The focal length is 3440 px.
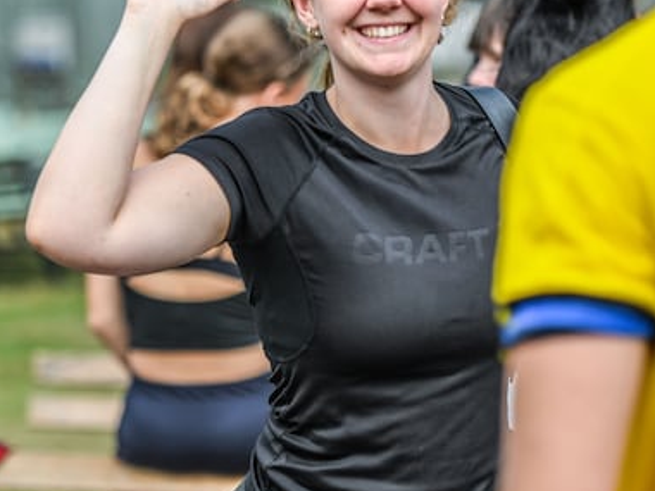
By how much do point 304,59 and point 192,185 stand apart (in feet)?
15.7

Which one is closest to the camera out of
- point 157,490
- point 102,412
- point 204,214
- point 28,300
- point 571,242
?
point 571,242

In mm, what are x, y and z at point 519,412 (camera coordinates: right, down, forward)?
(198, 172, 3532)

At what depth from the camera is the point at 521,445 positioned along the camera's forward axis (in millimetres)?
3503

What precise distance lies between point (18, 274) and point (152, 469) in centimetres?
2112

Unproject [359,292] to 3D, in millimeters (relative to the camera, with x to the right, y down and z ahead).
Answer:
(52, 75, 5568)

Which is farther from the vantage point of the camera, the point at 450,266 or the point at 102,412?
the point at 102,412

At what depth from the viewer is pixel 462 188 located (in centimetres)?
588

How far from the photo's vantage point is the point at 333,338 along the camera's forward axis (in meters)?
5.58

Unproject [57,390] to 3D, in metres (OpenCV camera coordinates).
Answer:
(-1.56, 0.84, 19.94)

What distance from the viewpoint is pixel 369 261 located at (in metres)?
5.60

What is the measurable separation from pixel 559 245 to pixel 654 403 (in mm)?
262

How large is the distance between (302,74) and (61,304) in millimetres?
18367

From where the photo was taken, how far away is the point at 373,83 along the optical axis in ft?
19.4

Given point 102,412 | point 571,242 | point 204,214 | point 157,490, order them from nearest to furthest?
point 571,242, point 204,214, point 157,490, point 102,412

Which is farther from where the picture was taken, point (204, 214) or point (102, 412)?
point (102, 412)

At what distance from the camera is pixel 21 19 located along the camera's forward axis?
33854 mm

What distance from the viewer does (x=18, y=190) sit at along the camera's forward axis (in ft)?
100

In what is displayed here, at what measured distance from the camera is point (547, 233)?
3.48 m

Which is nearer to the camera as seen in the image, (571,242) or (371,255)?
(571,242)

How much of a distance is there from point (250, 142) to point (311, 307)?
289mm

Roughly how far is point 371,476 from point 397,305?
33 cm

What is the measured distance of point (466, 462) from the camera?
575cm
